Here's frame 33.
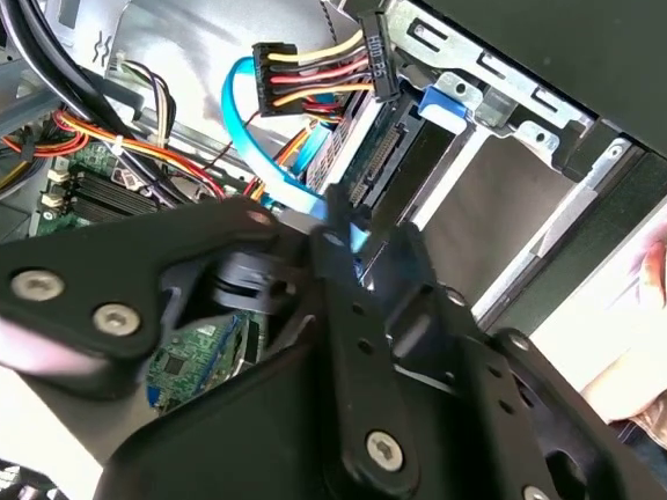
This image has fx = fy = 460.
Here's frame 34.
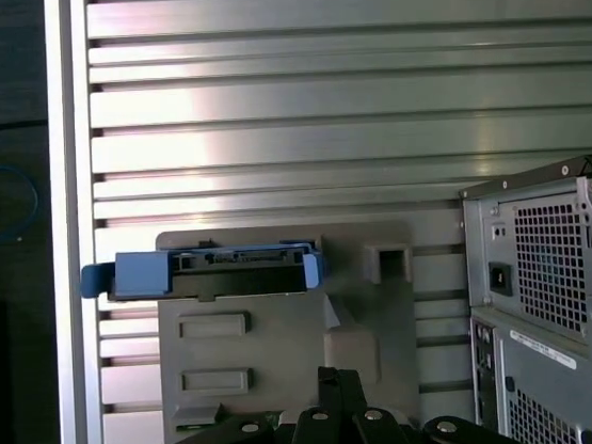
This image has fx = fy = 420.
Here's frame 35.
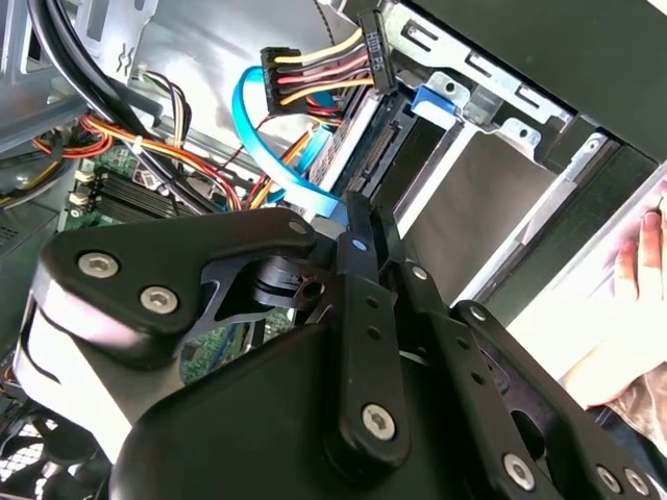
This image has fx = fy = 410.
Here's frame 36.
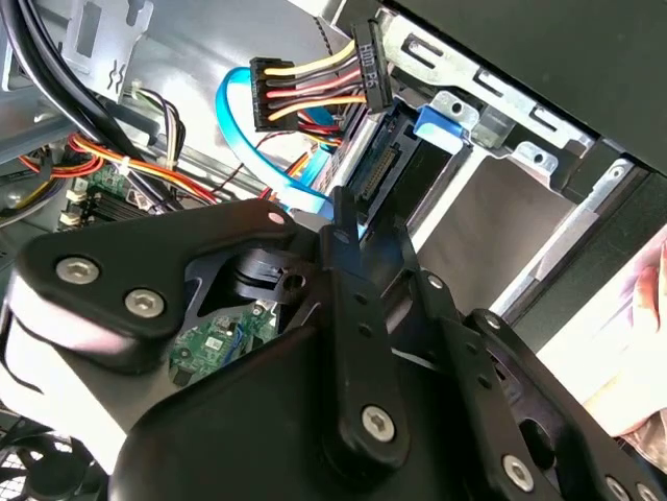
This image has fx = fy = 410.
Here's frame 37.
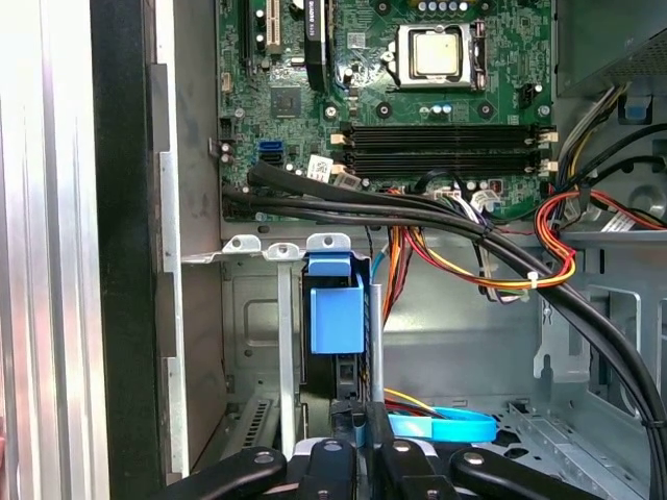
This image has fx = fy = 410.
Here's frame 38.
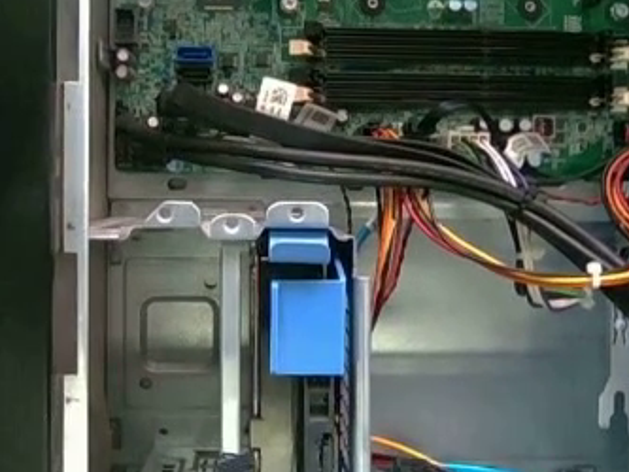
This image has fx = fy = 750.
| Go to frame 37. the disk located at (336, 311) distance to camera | 16.3 centimetres. |
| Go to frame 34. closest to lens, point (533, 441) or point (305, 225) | Point (533, 441). |
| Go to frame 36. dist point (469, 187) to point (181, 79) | 20.9 centimetres. |
